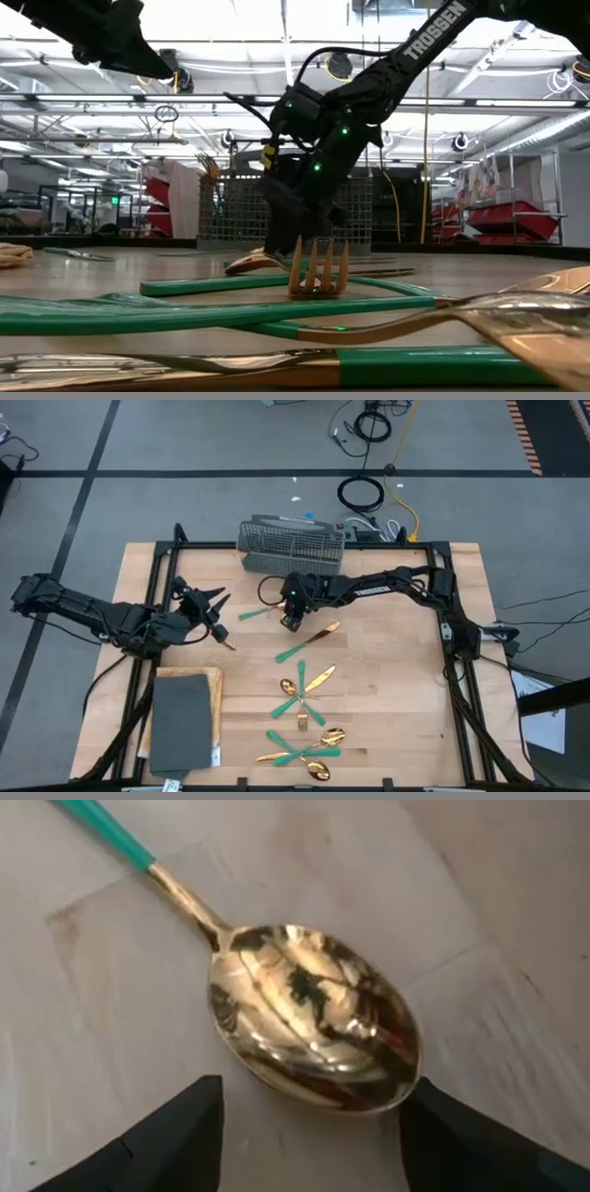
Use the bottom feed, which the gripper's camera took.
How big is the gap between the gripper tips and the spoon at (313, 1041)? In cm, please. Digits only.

1.9

